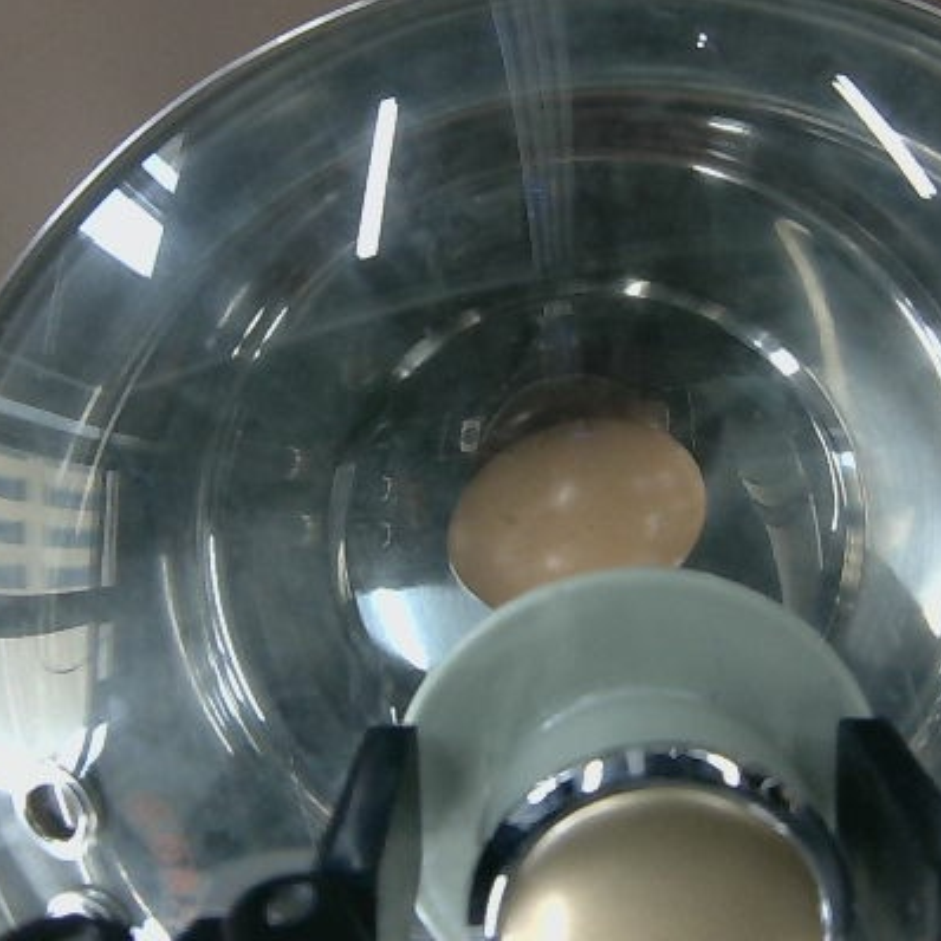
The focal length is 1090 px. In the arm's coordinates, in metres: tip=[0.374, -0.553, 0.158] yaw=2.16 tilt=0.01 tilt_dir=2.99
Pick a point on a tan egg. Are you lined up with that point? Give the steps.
Tan egg: pixel (601, 492)
Where the gripper would land: (625, 776)
Offset right in the image ≈ 0.002 m
Offset up in the image ≈ 0.024 m
Image right, in the arm's axes = (cos(yaw), sin(yaw)) = (cos(2.16), sin(2.16)) = (-0.556, 0.831)
Image up, in the arm's axes = (-sin(yaw), cos(yaw)) = (-0.831, -0.556)
Move = offset right × image right + offset up × image up = 0.002 × (-0.556, 0.831) + 0.024 × (-0.831, -0.556) = (-0.021, -0.012) m
Goal = tip + move = (0.374, -0.553) + (-0.021, -0.012) = (0.353, -0.565) m
Distance to move = √((-0.021)² + (-0.012)²) = 0.024 m
Lined up (within 0.02 m)? 0.024 ≥ 0.02, so no
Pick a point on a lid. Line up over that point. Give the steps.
Lid: pixel (760, 209)
Where the gripper would land: (625, 776)
Offset right in the image ≈ 0.036 m
Offset up in the image ≈ 0.086 m
Image right, in the arm's axes = (cos(yaw), sin(yaw)) = (cos(2.16), sin(2.16)) = (-0.556, 0.831)
Image up, in the arm's axes = (-sin(yaw), cos(yaw)) = (-0.831, -0.556)
Move = offset right × image right + offset up × image up = 0.036 × (-0.556, 0.831) + 0.086 × (-0.831, -0.556) = (-0.091, -0.018) m
Goal = tip + move = (0.374, -0.553) + (-0.091, -0.018) = (0.283, -0.571) m
Distance to move = √((-0.091)² + (-0.018)²) = 0.093 m
Already lined up (within 0.02 m)? 0.093 ≥ 0.02, so no
